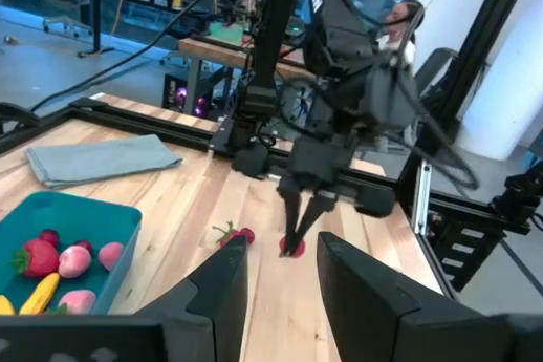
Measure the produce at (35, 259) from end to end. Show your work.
True span ~ 3.8 cm
Opposite edges: (35, 239), (35, 276)
Span in the image = 276 - 239 = 37 px
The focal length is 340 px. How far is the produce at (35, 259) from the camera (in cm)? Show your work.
Distance from the camera = focal length * true span / span in the image = 340 * 3.8 / 37 = 34.9 cm
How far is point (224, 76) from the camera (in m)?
2.986
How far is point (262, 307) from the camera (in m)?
0.401
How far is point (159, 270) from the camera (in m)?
0.416
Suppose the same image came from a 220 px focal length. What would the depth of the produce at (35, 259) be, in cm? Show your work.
Distance from the camera = focal length * true span / span in the image = 220 * 3.8 / 37 = 22.6 cm
